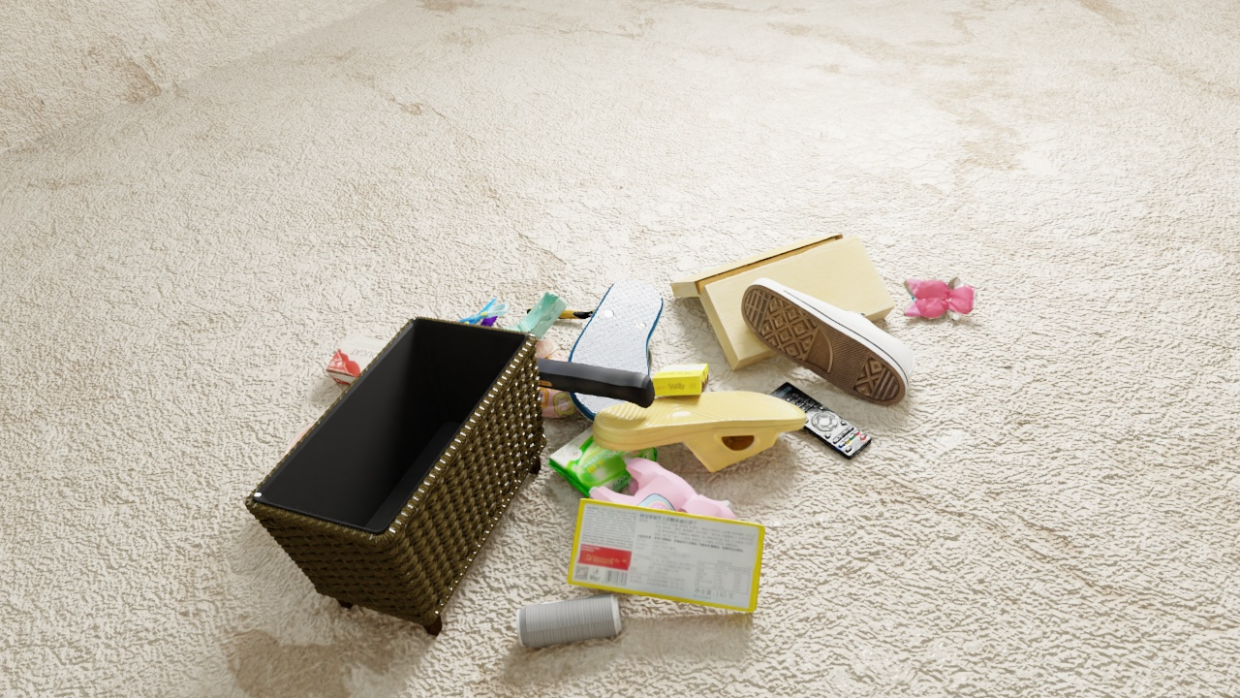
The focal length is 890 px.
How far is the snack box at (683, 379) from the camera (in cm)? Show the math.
Opposite edges: (651, 380), (708, 376)
True size parallel to the image plane ≈ 7.4 cm
Size in pixels = √((708 - 651)² + (380 - 376)²) = 57 px
Distance = focal length × true size / size in pixels = 890 × 7.4 / 57 = 115.5 cm
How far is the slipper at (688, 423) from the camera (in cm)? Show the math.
Opposite edges: (592, 434), (805, 423)
True size parallel to the image plane ≈ 26.3 cm
Size in pixels = √((805 - 592)² + (434 - 423)²) = 213 px
Distance = focal length × true size / size in pixels = 890 × 26.3 / 213 = 109.9 cm
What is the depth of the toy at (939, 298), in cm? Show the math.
Opposite edges: (907, 290), (974, 292)
True size parallel to the image plane ≈ 9.6 cm
Size in pixels = √((974 - 907)² + (292 - 290)²) = 67 px
Distance = focal length × true size / size in pixels = 890 × 9.6 / 67 = 127.5 cm
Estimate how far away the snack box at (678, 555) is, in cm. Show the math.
Opposite edges: (573, 542), (760, 569)
True size parallel to the image plane ≈ 20.0 cm
Size in pixels = √((760 - 573)² + (569 - 542)²) = 189 px
Distance = focal length × true size / size in pixels = 890 × 20.0 / 189 = 94.2 cm
